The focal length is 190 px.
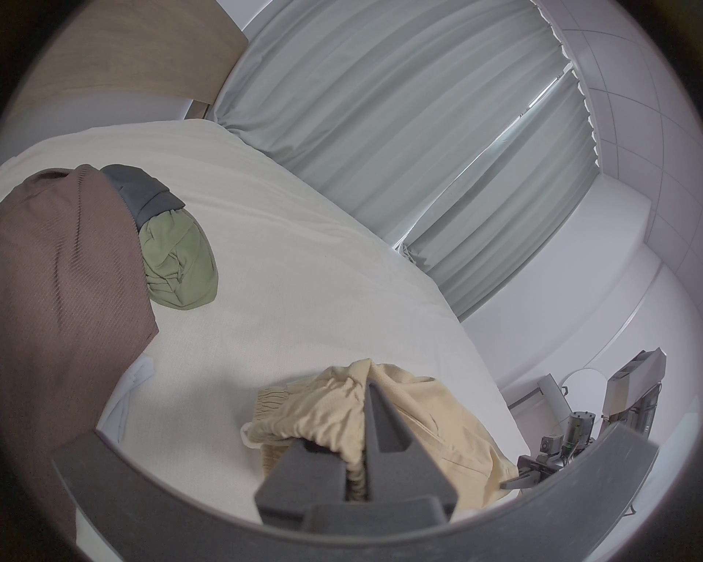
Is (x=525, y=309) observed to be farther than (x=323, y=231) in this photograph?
Yes

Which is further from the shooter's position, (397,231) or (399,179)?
(397,231)

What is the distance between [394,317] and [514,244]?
1.732m

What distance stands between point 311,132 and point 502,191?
4.507 feet

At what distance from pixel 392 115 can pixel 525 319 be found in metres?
2.093

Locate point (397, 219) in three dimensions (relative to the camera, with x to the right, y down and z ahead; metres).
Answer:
(0.314, -0.419, 1.234)

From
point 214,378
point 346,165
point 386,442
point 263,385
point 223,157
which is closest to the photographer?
point 386,442

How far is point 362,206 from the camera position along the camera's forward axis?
1.156 m

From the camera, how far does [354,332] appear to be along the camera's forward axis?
352 millimetres

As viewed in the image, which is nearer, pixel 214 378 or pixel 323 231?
pixel 214 378

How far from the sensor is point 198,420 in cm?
11.2

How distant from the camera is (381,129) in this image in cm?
86.4

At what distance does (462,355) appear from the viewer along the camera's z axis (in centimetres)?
72.8

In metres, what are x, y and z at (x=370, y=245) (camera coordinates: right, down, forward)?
(0.091, -0.173, 0.907)

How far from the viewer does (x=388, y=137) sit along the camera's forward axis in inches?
35.23

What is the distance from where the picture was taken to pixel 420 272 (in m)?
1.427

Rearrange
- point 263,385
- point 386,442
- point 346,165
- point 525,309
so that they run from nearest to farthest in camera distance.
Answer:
1. point 386,442
2. point 263,385
3. point 346,165
4. point 525,309

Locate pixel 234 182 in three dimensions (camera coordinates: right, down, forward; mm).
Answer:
(-312, -264, 421)

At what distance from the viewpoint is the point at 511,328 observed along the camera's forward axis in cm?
155.0

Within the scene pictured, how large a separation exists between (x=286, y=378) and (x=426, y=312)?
0.705 m

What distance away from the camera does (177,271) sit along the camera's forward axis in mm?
164

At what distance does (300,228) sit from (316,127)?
0.730 meters

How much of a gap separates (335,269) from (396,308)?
22.9 centimetres
